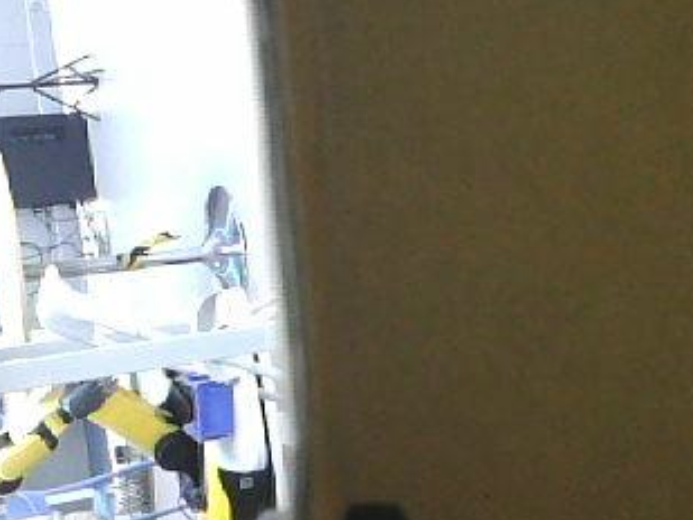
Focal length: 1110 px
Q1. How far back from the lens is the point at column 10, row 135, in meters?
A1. It's about 5.116 m away.

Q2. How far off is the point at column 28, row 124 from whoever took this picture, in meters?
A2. Roughly 5.149 m from the viewpoint.

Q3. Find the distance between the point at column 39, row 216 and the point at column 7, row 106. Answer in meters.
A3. Roughly 0.527 m.

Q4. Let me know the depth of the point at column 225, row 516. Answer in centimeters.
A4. Depth: 273.3 cm.

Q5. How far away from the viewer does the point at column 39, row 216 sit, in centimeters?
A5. 515.6 cm from the camera.

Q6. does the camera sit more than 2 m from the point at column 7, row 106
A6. yes

